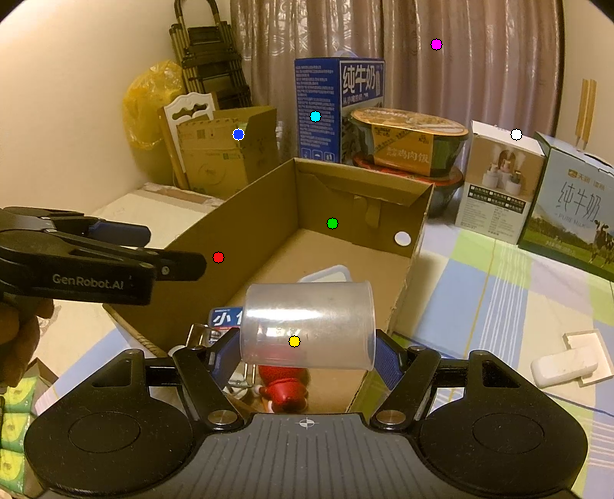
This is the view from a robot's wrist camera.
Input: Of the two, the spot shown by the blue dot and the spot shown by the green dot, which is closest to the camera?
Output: spot shown by the green dot
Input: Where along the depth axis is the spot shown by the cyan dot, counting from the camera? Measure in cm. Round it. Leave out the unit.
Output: 47
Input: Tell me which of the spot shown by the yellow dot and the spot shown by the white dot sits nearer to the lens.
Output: spot shown by the yellow dot
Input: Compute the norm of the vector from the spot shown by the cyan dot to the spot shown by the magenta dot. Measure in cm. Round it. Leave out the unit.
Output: 108
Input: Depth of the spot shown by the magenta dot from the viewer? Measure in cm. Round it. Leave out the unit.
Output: 95
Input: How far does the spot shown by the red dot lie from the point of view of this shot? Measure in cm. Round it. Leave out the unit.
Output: 33
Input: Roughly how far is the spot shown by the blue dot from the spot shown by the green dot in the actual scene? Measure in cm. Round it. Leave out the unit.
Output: 78
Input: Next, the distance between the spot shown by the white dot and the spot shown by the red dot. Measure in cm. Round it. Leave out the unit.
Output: 53
